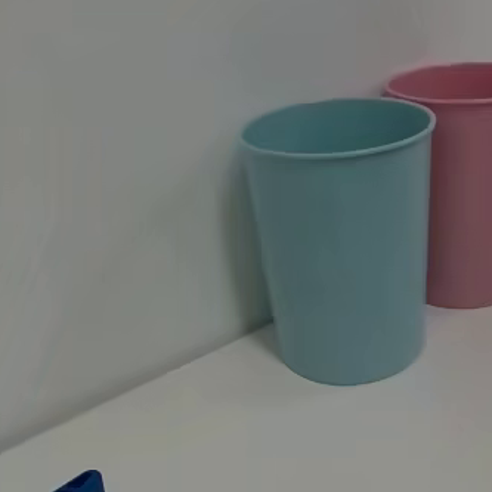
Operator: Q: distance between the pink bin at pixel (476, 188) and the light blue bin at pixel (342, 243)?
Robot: Somewhere around 170 mm.
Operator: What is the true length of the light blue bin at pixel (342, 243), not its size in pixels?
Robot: Looks like 266 mm.
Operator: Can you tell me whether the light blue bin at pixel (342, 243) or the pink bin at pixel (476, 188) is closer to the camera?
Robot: I'd say the light blue bin.
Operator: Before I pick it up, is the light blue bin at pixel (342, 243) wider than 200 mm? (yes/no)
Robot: No.
